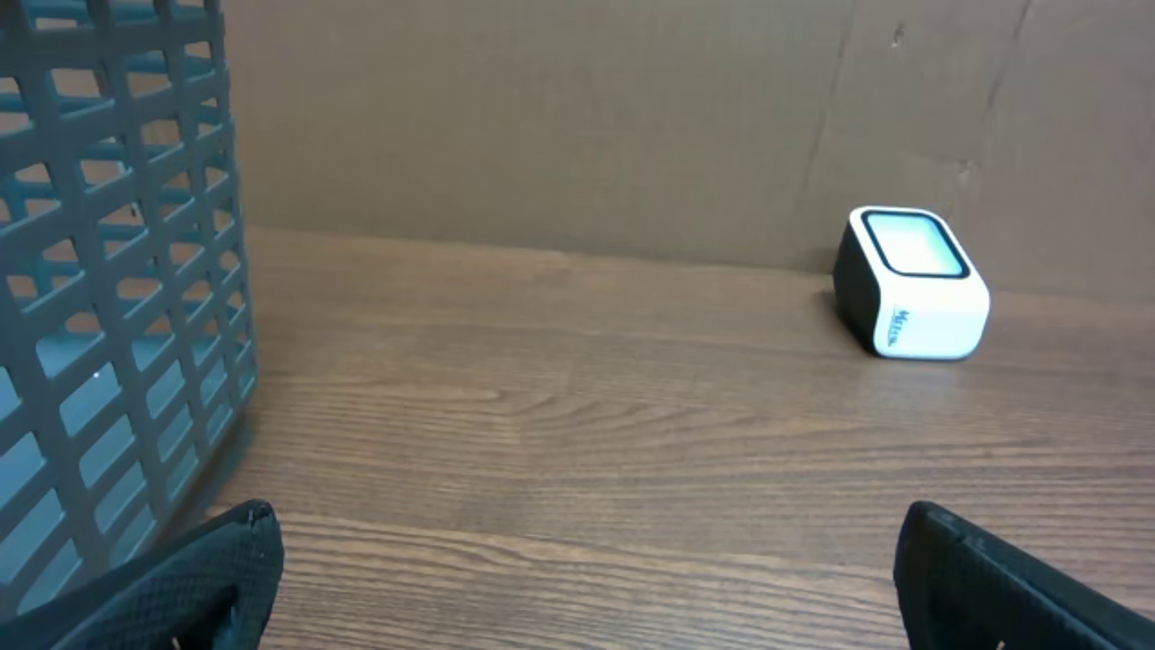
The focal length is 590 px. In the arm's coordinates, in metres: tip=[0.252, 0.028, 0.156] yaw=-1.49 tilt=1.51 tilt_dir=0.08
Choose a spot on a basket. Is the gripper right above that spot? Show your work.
Basket: at (127, 324)
Going straight down, the gripper lands: below the picture
Error right in the picture ≈ -0.158 m
Error up in the picture ≈ 0.113 m
Picture right, in the arm's axes = (cos(yaw), sin(yaw)) = (cos(-1.49), sin(-1.49)) = (0.081, -0.997)
Picture up, in the arm's axes = (-sin(yaw), cos(yaw)) = (0.997, 0.081)
Move = error right · picture right + error up · picture up = -0.158 · (0.081, -0.997) + 0.113 · (0.997, 0.081) = (0.100, 0.167) m
New position = tip + move = (0.252, 0.028) + (0.100, 0.167) = (0.352, 0.195) m
Length of the move = √(0.100² + 0.167²) = 0.195 m
Lined up (within 0.02 m)? 0.195 ≥ 0.02, so no
